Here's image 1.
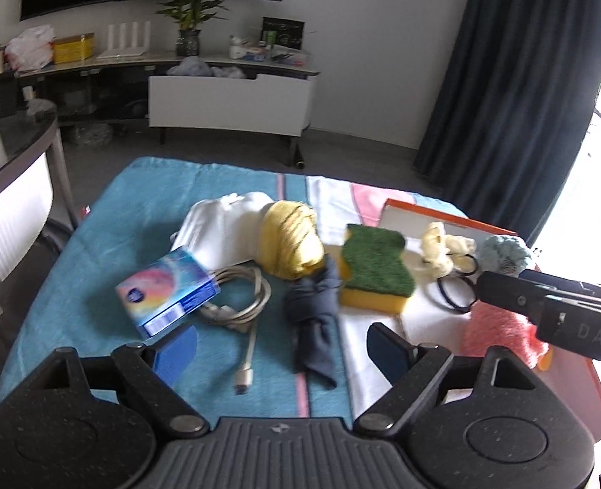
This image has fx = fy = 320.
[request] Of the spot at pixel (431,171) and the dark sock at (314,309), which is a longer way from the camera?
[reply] spot at pixel (431,171)
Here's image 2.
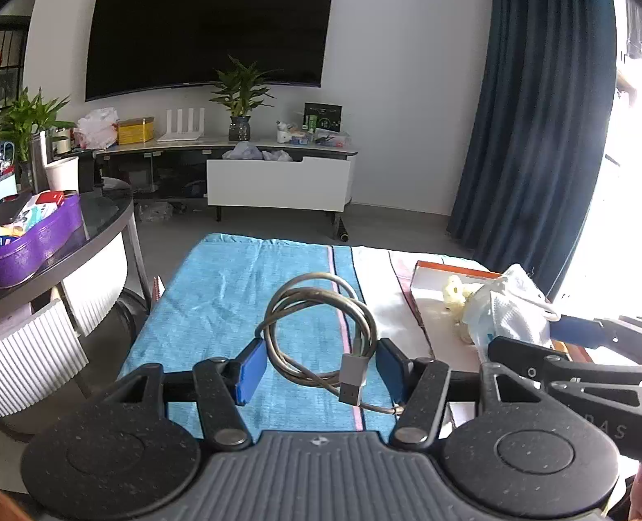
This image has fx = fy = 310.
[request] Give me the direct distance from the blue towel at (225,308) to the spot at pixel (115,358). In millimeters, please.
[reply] 578
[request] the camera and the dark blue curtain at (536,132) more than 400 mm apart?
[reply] Yes
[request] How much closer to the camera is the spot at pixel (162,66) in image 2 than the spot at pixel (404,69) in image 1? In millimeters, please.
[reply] 232
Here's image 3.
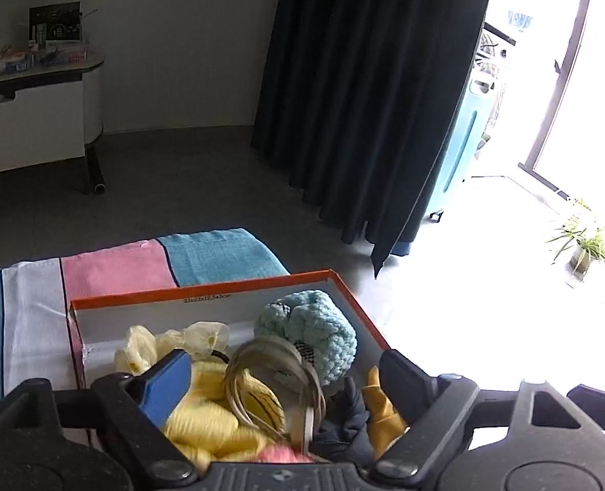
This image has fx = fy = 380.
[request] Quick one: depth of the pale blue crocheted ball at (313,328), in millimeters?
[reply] 267
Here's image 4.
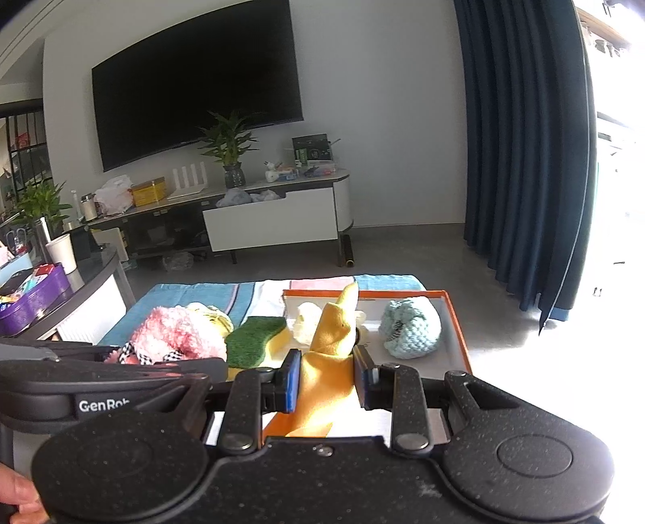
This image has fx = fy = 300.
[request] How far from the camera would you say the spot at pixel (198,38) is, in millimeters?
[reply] 1133
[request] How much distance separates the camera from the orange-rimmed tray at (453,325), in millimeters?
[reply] 323
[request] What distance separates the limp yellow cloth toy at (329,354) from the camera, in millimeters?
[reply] 130
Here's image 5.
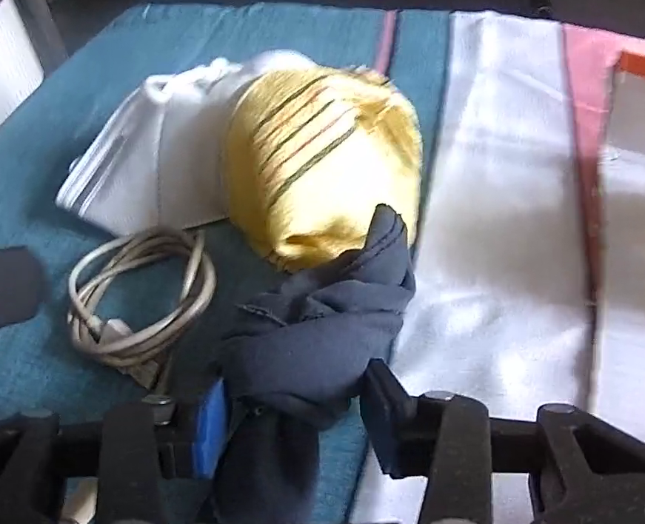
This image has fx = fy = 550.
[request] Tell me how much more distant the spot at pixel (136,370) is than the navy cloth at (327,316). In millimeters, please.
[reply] 47
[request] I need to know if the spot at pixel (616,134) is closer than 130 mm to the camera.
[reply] No
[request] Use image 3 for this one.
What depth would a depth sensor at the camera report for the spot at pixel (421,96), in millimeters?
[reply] 887
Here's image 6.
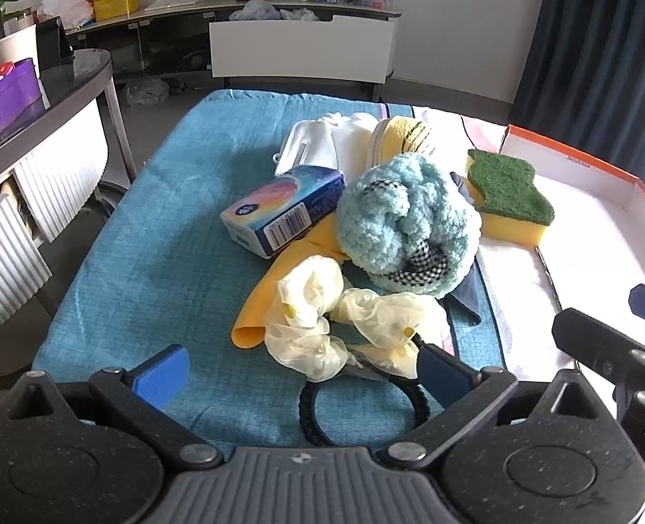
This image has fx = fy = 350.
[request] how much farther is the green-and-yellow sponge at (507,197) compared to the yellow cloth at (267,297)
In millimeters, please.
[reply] 73
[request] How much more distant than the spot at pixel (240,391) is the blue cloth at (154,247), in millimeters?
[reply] 72
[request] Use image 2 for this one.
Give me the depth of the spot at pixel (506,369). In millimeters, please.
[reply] 84
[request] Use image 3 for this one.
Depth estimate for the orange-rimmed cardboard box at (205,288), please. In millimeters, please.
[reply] 284
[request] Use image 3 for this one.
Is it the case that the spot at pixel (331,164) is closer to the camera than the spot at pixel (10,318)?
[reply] No
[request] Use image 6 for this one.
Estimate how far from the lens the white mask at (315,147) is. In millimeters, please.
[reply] 301
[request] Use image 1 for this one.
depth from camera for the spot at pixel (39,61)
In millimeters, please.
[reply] 894
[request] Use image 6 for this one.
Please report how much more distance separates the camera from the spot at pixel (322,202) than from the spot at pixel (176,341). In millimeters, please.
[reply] 41
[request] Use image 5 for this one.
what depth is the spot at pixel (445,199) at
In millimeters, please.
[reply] 224
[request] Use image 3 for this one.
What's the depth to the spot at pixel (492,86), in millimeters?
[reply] 1143
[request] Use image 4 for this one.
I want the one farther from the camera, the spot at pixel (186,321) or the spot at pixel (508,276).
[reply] spot at pixel (508,276)
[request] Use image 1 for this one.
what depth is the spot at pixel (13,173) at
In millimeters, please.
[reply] 316
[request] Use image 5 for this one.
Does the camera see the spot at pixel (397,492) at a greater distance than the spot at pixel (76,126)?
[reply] No
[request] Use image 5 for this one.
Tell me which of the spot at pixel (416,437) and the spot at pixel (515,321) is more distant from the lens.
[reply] spot at pixel (515,321)
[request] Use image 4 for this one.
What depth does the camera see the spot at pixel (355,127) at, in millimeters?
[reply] 1434
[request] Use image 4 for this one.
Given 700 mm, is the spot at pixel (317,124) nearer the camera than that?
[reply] No
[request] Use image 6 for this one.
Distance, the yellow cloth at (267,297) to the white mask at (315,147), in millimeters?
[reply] 169
